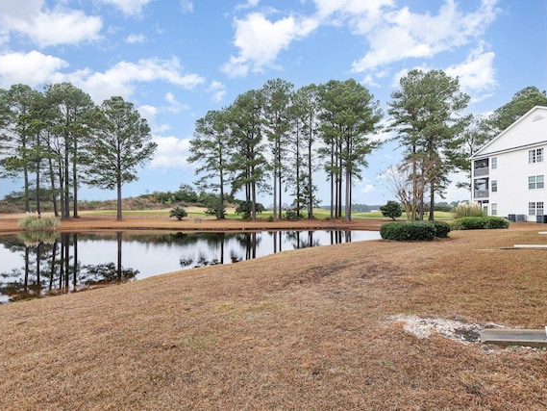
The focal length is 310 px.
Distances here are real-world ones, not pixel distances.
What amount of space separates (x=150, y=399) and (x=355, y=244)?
9990 mm

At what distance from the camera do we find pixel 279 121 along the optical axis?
101 feet

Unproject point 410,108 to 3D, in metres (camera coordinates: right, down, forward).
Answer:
(12.63, -8.97, 27.77)

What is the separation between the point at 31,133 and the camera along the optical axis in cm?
2964

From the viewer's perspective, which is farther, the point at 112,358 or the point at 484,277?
the point at 484,277

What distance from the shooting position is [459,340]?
125 inches

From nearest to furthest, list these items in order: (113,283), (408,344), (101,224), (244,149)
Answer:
(408,344) → (113,283) → (101,224) → (244,149)

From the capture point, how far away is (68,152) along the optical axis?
31.5m

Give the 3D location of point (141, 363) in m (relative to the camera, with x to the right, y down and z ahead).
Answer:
(-1.29, 1.55, 3.06)

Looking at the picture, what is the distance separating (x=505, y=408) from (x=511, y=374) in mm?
543

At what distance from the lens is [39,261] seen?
1161 cm

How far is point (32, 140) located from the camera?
3052 centimetres

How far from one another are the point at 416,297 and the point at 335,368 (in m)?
2.45

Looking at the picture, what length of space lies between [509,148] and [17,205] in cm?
5177

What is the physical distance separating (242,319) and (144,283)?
4129 millimetres

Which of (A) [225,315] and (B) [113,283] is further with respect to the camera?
(B) [113,283]

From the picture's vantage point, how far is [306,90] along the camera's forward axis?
3045 cm

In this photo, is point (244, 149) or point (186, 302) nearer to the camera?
point (186, 302)

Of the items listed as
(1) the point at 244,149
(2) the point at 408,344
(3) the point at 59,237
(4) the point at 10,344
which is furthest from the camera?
(1) the point at 244,149

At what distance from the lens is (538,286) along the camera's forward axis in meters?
4.64

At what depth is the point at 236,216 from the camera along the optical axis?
37442 millimetres

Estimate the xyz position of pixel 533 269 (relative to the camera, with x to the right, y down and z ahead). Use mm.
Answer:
(4877, 1188, 5563)

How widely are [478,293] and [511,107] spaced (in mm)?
37223
